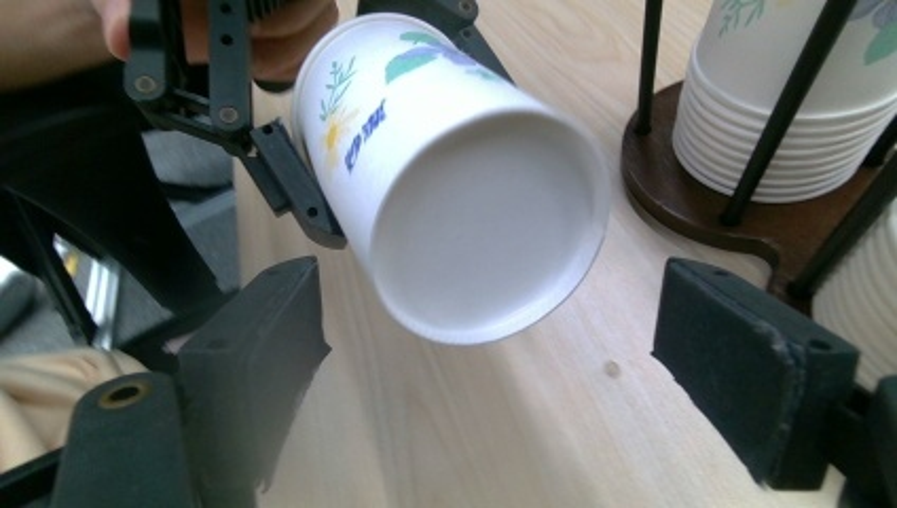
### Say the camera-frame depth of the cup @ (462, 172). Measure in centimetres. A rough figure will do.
8 centimetres

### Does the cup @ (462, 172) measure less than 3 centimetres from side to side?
no

